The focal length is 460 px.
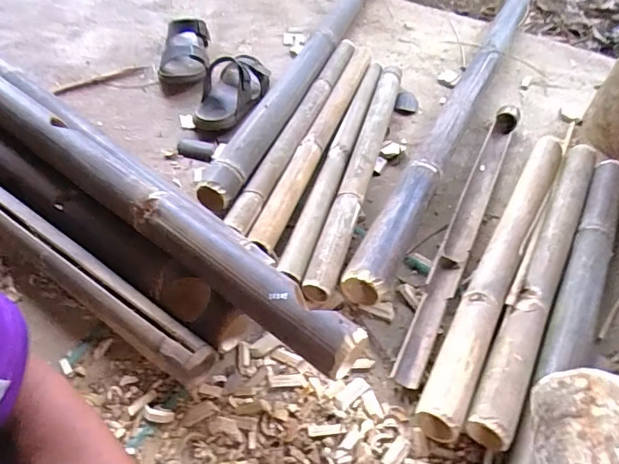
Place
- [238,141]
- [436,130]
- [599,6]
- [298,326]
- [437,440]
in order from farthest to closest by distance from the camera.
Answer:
[599,6], [436,130], [238,141], [437,440], [298,326]

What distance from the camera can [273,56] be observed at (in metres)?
1.069

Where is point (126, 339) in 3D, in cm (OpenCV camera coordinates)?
(-23.4, 13.6, 58.2)

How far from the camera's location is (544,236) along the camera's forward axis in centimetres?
75.4

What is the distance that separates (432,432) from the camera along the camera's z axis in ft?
1.928

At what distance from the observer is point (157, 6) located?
1.125 meters

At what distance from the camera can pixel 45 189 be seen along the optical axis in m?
0.668

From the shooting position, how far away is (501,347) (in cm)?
62.2

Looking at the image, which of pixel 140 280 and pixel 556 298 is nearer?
pixel 140 280

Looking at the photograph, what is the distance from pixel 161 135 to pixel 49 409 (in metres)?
0.666

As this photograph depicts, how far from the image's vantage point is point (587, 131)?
1.038 meters

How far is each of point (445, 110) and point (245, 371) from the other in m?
0.636

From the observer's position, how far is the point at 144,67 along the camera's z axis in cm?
95.6

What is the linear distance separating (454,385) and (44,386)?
0.450 metres

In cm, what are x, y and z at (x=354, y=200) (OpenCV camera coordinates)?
(7.1, -5.2, 75.0)

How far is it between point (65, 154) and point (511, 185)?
2.533ft

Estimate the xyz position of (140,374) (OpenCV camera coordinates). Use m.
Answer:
(-0.216, 0.182, 0.587)

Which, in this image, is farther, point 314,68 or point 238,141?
point 314,68

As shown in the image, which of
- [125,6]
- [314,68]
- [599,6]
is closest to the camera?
[314,68]

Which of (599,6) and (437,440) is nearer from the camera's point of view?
(437,440)

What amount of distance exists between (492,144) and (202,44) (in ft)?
2.164

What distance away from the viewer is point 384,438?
0.580 m

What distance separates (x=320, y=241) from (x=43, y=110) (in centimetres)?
48.2
